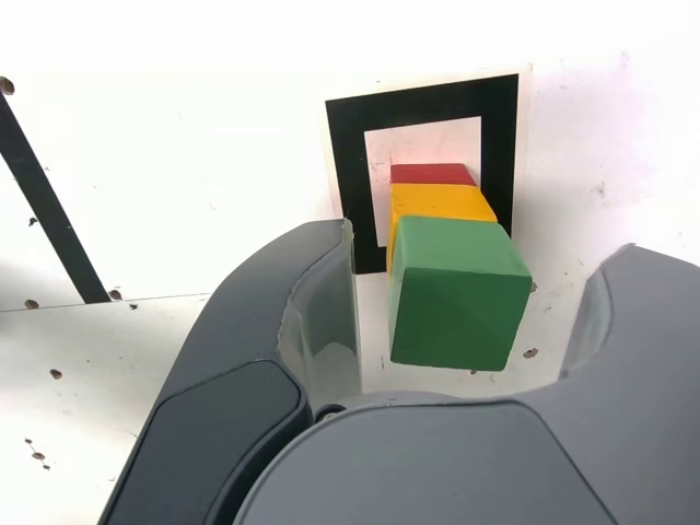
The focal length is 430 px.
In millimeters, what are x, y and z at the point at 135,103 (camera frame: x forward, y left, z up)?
(226, 113, 85)

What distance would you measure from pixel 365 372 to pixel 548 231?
0.157 m

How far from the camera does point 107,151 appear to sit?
0.240 m

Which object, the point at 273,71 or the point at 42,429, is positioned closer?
the point at 273,71

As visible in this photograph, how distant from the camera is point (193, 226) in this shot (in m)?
0.261

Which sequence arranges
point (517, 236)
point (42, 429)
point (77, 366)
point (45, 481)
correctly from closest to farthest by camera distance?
point (517, 236)
point (77, 366)
point (42, 429)
point (45, 481)

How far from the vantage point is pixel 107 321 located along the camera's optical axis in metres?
0.302

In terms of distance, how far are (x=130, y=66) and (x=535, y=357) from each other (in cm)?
30.6

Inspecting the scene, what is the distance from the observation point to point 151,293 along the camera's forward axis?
0.288 metres

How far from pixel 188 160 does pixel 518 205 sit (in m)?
0.190

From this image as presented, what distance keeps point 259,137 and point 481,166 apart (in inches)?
4.82

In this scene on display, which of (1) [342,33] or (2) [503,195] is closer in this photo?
(1) [342,33]

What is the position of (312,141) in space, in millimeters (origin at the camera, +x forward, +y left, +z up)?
(232, 19, 66)

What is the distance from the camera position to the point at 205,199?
0.825ft

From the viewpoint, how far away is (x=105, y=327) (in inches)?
12.03

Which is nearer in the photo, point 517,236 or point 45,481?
point 517,236

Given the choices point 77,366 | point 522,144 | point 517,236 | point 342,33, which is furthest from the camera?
point 77,366

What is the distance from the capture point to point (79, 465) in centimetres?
39.2

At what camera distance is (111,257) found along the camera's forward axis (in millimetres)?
275

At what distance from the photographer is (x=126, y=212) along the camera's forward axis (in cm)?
25.9

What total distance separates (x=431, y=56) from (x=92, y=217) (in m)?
0.218

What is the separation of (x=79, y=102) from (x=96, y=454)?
0.313m

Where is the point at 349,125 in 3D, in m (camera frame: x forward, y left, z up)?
(0.226, -0.001, 0.073)
